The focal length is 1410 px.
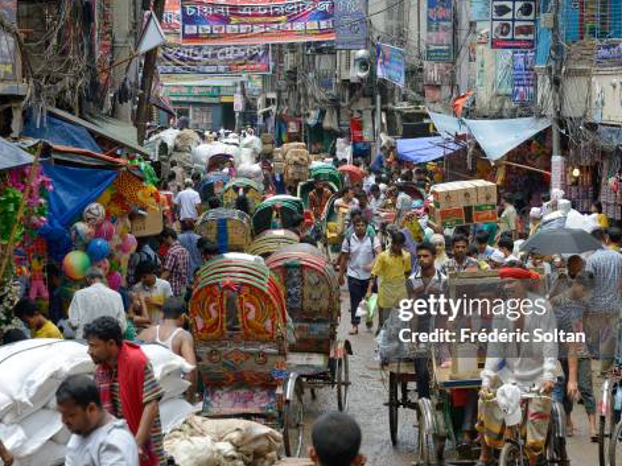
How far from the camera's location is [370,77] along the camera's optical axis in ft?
160

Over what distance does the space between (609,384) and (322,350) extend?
3.37m

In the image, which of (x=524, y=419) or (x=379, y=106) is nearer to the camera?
(x=524, y=419)

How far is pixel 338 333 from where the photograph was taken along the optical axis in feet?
63.0

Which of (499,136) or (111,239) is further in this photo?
(499,136)

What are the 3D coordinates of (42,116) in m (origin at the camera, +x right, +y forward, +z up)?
(-3.00, 15.85, 1.30)

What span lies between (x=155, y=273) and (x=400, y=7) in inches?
1371

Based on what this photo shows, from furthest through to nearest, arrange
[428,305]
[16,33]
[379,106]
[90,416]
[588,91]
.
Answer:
[379,106], [588,91], [16,33], [428,305], [90,416]

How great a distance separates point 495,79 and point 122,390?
28009mm

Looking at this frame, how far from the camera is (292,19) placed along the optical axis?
3579cm

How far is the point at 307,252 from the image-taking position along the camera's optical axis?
543 inches

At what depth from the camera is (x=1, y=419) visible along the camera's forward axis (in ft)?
27.0

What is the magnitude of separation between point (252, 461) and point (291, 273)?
17.4 ft

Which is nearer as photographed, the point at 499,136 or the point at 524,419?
the point at 524,419

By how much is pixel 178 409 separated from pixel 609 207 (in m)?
16.9

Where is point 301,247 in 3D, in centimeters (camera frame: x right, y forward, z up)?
(-9, 1435, -15)

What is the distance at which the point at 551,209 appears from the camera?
21.5 metres

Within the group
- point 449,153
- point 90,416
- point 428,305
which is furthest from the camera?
point 449,153

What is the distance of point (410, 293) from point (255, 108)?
53339 millimetres

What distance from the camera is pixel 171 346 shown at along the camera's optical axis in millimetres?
9869

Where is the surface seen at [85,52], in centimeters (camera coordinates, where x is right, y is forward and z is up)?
(-292, 1826, 234)

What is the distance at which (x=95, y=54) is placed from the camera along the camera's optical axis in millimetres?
19069

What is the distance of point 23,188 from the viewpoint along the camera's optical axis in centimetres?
1322
